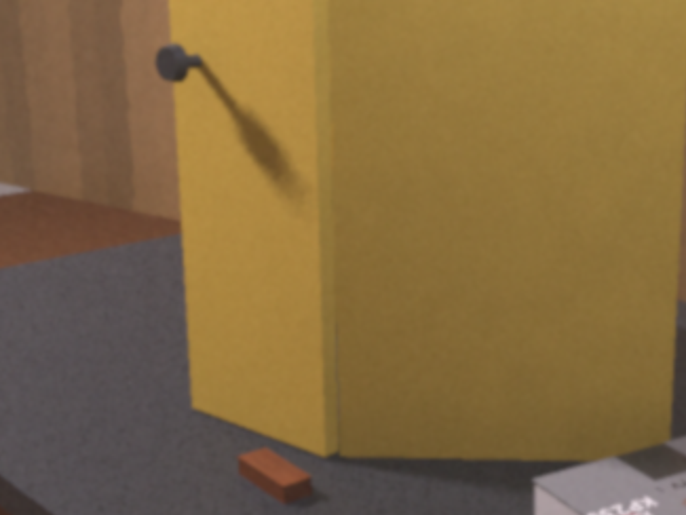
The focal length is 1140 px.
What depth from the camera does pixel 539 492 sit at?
70.8 centimetres

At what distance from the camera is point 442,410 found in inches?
32.00

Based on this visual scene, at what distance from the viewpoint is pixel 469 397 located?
80.7 cm

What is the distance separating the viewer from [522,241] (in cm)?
77.2

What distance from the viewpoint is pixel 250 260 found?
0.839 metres

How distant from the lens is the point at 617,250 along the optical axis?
2.507 ft

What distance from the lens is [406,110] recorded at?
0.760 m

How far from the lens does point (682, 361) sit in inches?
39.01

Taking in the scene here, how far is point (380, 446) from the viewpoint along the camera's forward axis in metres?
0.827
